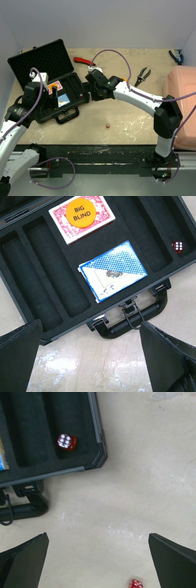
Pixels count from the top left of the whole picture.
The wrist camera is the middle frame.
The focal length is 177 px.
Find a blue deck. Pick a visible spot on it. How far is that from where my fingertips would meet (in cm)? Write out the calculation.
Where the fingertips would meet: pixel (90, 323), depth ≈ 14.8 cm
Blue deck: pixel (112, 269), depth ≈ 28.2 cm
Ahead = object depth - fingertip depth = 28.2 - 14.8 = 13.4 cm
Right of the fingertips ≈ 2.9 cm
Down from the fingertips ≈ -6.4 cm
Distance = √(ahead² + right² + down²) = √(13.4² + 2.9² + (-6.4)²) = 15.1 cm
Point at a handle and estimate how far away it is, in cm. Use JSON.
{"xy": [132, 318], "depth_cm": 32.0}
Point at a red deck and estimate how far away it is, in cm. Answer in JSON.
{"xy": [62, 226], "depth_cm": 28.7}
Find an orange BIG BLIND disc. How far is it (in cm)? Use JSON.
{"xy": [81, 212], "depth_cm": 28.5}
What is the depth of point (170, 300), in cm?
34.7
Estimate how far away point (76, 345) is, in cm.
34.1
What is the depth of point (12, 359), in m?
0.098
